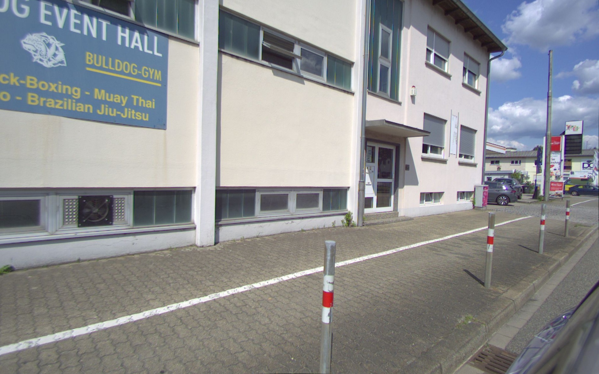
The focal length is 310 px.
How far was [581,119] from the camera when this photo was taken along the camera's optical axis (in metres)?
30.0

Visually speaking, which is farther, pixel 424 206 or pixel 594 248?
pixel 424 206

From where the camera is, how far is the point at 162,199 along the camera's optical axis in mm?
5149

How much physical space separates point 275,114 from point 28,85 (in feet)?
13.0

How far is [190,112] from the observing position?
5.37 metres

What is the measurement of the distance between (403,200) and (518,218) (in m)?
4.84

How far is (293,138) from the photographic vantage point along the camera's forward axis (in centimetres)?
691

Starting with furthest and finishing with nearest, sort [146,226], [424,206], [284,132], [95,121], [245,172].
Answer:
[424,206], [284,132], [245,172], [146,226], [95,121]

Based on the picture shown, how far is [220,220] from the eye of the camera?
19.4 feet

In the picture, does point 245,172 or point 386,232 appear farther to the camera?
point 386,232

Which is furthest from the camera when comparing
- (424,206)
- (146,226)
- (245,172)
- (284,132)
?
(424,206)

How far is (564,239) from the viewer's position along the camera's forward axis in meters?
7.50

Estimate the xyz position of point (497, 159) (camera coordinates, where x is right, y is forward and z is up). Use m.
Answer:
(49.03, 75.23, 5.62)

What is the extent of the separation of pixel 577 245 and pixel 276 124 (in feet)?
23.7

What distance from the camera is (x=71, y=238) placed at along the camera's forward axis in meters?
4.31

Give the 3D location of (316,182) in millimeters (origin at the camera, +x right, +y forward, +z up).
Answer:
(517, 7465, 33)

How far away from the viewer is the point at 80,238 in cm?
438

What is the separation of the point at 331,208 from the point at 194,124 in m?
3.97

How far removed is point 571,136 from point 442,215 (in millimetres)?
29817

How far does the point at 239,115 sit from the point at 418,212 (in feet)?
24.7

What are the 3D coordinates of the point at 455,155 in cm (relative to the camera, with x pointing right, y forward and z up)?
(651, 1258, 107)

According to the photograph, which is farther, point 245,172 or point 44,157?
point 245,172

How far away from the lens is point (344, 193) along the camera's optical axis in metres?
8.33
